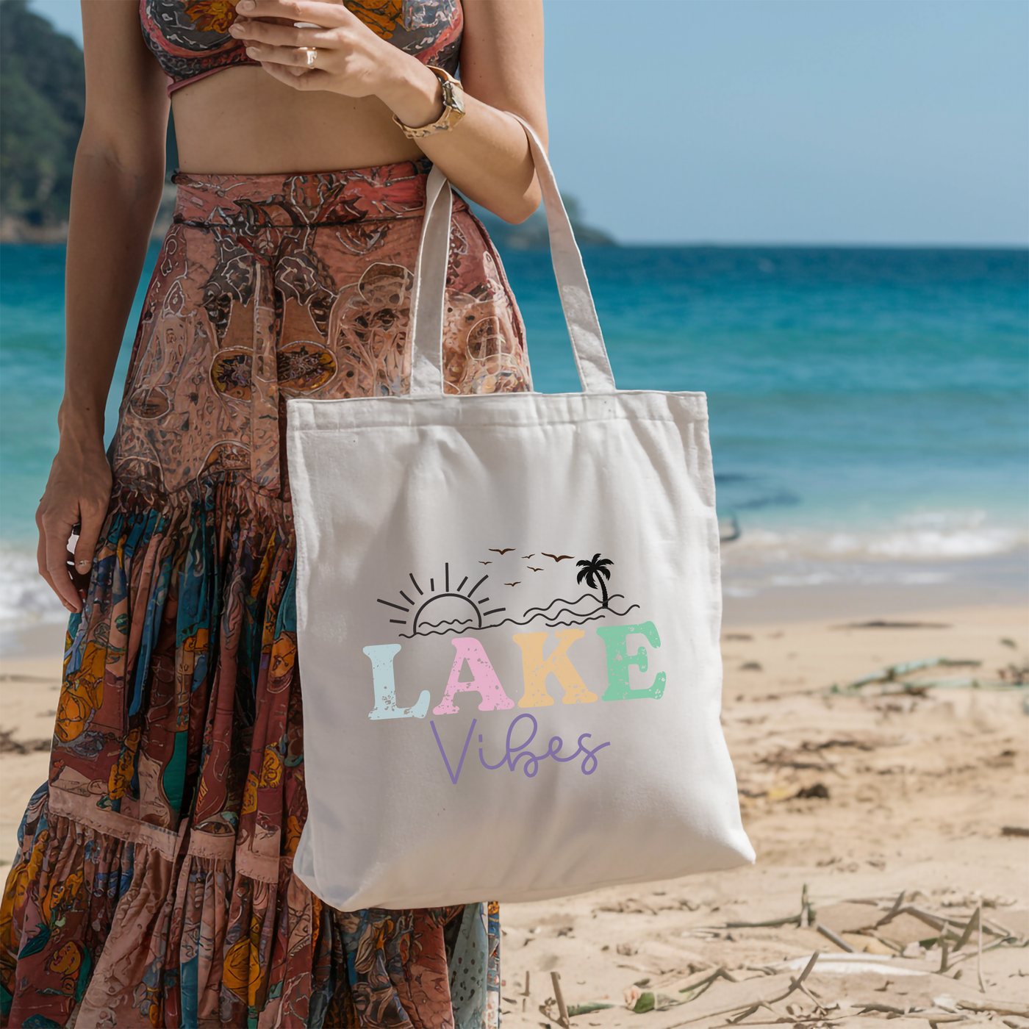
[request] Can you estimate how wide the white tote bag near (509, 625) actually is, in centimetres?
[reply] 36.2 cm
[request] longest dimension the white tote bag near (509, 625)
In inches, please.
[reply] 26.0 in
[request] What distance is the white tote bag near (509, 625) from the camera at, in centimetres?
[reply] 137.1 cm
